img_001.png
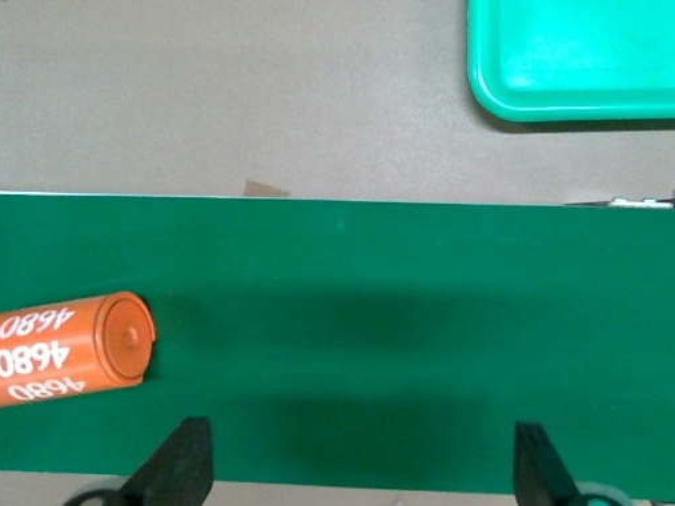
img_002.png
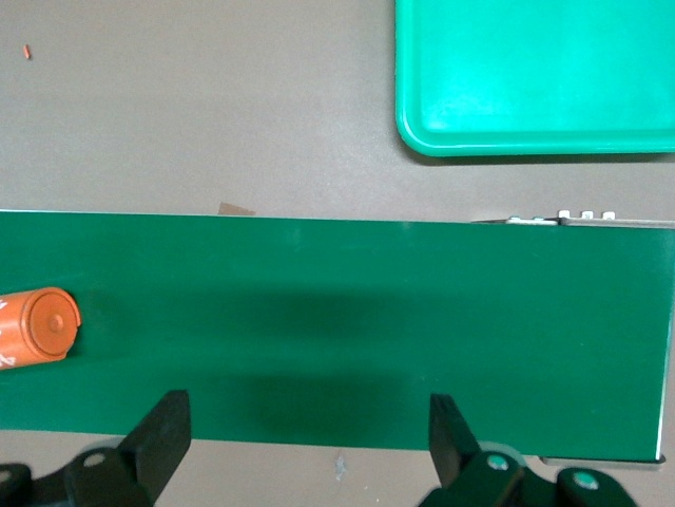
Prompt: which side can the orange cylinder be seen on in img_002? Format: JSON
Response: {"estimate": "left"}

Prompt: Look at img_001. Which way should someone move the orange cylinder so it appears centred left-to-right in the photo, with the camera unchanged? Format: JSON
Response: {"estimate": "right"}

